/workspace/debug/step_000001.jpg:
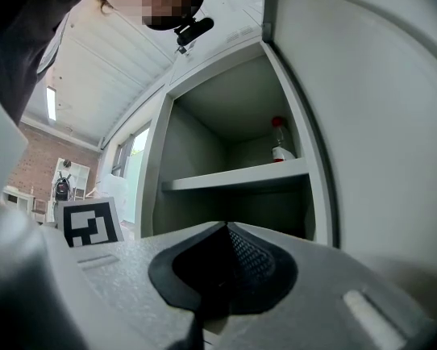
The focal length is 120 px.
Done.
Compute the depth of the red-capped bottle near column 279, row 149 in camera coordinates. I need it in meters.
~0.319 meters.

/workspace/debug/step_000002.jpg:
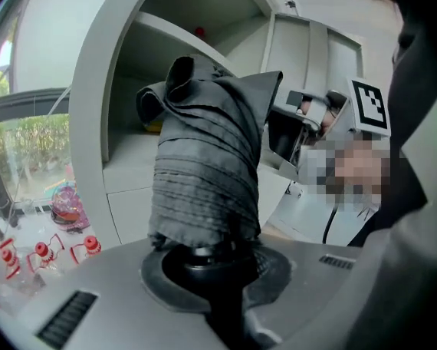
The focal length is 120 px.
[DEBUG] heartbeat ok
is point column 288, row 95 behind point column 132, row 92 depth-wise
Nope.

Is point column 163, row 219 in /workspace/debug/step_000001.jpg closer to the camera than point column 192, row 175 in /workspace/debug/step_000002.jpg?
Nope.

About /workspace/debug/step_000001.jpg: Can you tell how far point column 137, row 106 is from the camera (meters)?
~1.791 meters.

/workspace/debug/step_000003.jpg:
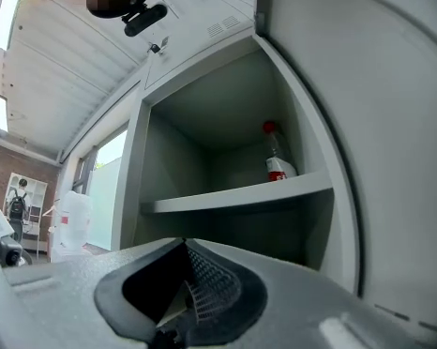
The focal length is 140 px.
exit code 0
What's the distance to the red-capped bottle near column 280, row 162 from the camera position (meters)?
~0.346 meters.

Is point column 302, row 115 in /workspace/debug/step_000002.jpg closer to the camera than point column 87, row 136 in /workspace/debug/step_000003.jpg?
Yep.

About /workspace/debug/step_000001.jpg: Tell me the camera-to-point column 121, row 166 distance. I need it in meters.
~2.341 meters.

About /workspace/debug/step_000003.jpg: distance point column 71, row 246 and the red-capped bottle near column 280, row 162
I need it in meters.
~1.418 meters.

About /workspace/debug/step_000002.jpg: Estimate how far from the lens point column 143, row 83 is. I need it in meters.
~0.308 meters.

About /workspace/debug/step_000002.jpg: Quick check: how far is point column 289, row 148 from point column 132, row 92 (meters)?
~0.518 meters.

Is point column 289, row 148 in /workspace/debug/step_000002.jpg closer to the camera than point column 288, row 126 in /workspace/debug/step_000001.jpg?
Yep.

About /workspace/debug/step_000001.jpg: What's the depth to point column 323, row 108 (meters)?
~0.068 meters.

